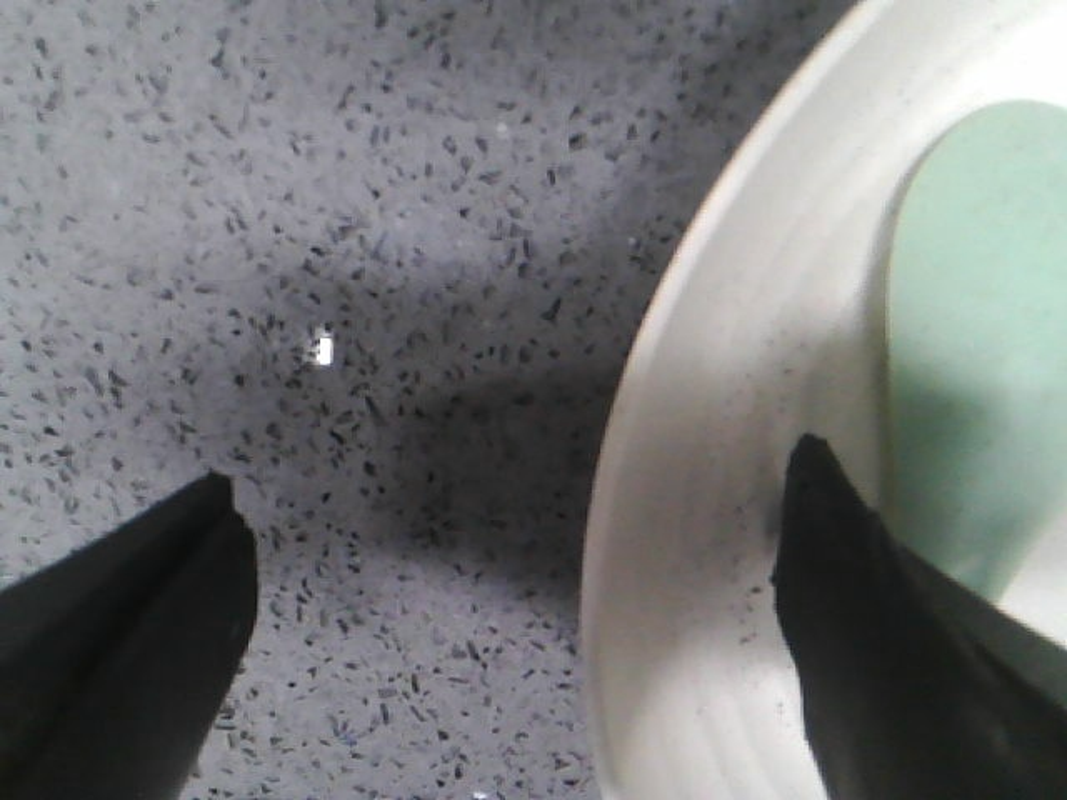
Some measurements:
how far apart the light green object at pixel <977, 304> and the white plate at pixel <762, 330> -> 3.1 centimetres
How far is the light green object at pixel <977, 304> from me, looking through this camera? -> 12.0 centimetres
